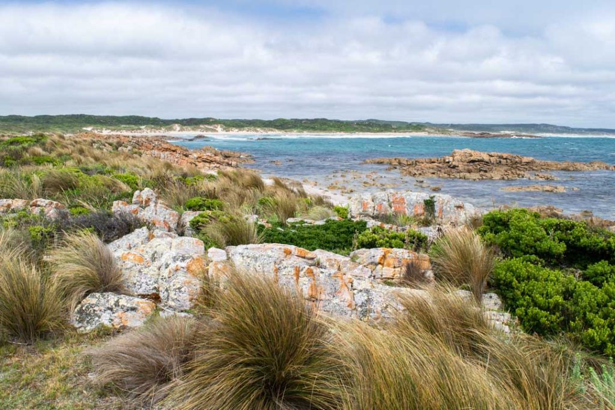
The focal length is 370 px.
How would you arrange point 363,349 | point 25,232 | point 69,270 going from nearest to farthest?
point 363,349
point 69,270
point 25,232

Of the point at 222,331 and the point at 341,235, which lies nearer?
the point at 222,331

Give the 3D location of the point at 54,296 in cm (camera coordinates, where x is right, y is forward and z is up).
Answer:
(-282, 413, -102)

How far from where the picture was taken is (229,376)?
279 centimetres

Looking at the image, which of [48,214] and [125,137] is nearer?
[48,214]

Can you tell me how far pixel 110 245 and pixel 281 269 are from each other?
10.3 feet

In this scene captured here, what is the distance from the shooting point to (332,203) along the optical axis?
1376 cm

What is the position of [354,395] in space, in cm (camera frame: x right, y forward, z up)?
(30, 235, -121)

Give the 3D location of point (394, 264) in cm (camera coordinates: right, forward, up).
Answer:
(138, 583, -94)

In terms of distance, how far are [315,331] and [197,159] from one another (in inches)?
1089

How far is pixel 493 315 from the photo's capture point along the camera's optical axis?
425cm

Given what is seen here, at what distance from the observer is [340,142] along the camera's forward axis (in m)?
76.7

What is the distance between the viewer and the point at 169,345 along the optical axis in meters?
3.25

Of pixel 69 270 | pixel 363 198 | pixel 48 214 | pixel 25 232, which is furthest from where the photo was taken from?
pixel 363 198

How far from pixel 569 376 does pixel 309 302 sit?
2.56 m

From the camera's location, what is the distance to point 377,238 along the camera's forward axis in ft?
23.1

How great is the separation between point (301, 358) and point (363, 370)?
0.66m

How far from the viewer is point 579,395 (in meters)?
2.79

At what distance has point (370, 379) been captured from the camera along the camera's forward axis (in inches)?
92.9

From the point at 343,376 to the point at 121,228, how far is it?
18.6 feet

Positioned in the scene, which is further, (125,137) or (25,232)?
(125,137)

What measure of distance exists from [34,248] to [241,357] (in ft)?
14.1

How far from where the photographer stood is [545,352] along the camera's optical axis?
11.6ft
